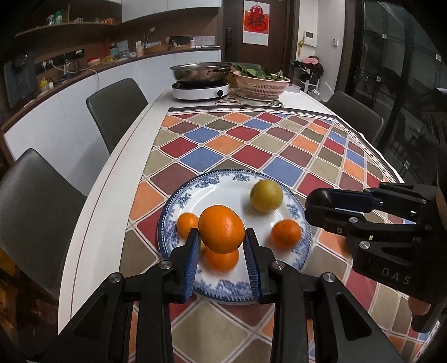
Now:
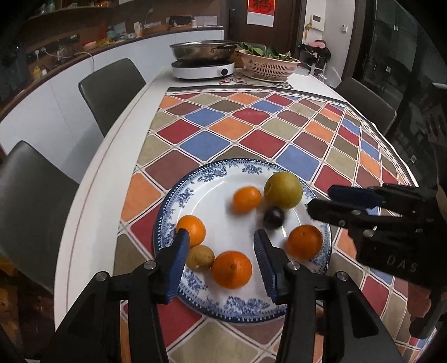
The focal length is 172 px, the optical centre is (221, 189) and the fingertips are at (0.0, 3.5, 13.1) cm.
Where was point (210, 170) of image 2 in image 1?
[205, 179]
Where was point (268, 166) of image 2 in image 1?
[255, 174]
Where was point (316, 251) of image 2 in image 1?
[296, 242]
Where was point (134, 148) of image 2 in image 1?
[140, 161]
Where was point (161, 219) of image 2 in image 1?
[164, 217]
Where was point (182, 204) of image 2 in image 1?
[182, 205]
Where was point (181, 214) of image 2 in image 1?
[181, 212]
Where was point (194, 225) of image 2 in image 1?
[192, 219]
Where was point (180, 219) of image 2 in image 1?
[180, 216]
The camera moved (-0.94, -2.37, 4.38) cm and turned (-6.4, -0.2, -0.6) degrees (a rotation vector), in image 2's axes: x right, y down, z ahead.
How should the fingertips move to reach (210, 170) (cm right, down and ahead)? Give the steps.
In image 1: (205, 179)
Lens distortion: small
With the camera's turn undone = (205, 179) rotated by (6.4, 0.2, 0.6) degrees = (206, 159)
Shift in y = 159 − 170 = -11 px
Pixels from centre = 159 − 189 = -30 px
Depth = (focal length × move down − pixels from centre × move ahead) ÷ shift = (172 × (-2.37) − (-30) × 4.38) ÷ (-11) = (-407.64 − (-131.4)) ÷ (-11) = -276.24 ÷ (-11) = 25.1 cm
Right of the camera = (x − centre x) × depth ÷ focal length = (210 − 221) × 25.1 ÷ 172 = -1.6 cm
Down from the camera = (y − centre y) × depth ÷ focal length = (170 − 189) × 25.1 ÷ 172 = -2.8 cm
Offset = (right, down, depth) − fingertips = (-1.6, -2.8, 25.1) − (0.0, 3.5, 13.1) = (-1.6, -6.3, 12.0) cm
Between the fingers? no
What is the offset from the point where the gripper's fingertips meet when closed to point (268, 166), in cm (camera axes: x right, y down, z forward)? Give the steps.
In image 1: (255, 174)
Lens distortion: small
With the camera's turn undone = (255, 174) rotated by (6.4, 0.2, 0.6) degrees = (256, 155)
Shift in x = 256 − 268 = -12 px
Pixels from centre = 256 − 221 = 35 px
Depth = (focal length × move right − pixels from centre × move ahead) ÷ shift = (172 × (-0.94) − 35 × 4.38) ÷ (-12) = (-161.68 − 153.3) ÷ (-12) = -314.98 ÷ (-12) = 26.2 cm
Right of the camera ≈ 7.3 cm
Down from the camera ≈ -3.7 cm
Offset = (right, down, depth) − fingertips = (7.3, -3.7, 26.2) − (0.0, 3.5, 13.1) = (7.3, -7.2, 13.1) cm
Between the fingers? no
